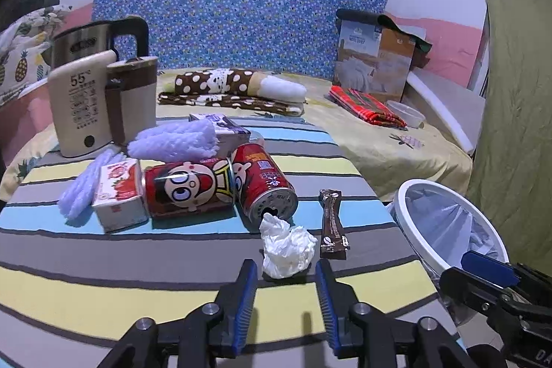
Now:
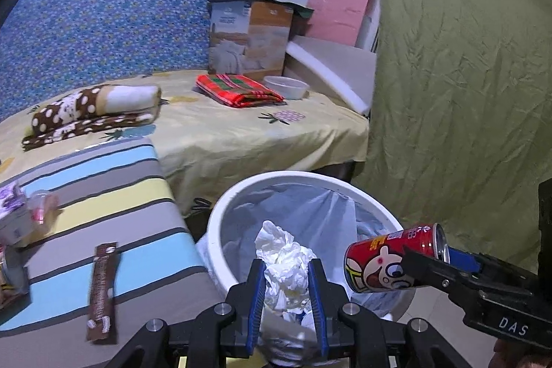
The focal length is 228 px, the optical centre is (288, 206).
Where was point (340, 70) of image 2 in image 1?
[453, 108]
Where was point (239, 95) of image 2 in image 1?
[373, 113]
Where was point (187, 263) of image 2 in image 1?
[388, 220]
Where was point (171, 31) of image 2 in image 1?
[302, 38]
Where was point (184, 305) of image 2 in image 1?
[391, 243]
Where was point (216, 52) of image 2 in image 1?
[343, 67]
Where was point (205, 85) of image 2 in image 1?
[340, 96]
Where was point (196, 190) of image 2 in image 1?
hidden
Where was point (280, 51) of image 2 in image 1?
[402, 79]
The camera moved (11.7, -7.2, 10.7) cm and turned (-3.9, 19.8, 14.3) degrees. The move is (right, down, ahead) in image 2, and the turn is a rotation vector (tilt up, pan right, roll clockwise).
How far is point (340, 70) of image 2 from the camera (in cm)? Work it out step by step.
Match in image 1: (453, 108)
Lens distortion: too large to triangulate
Depth ~ 97.0 cm
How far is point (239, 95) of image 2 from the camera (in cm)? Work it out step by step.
Match in image 1: (373, 113)
Lens distortion: too large to triangulate
Depth ~ 72.0 cm
